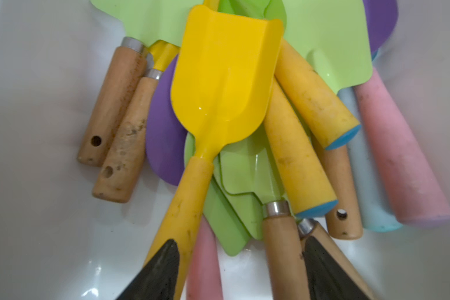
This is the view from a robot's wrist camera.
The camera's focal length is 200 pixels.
Prompt: After turning this image 90 degrees to the left, is the storage box at (20, 144) in the bottom or top half?
Response: Bottom.

Prompt: Scanning upward from the bottom edge of the image, which of the yellow shovel at (226, 78) or the green blades at (247, 169) do you hit first?
Response: The green blades.

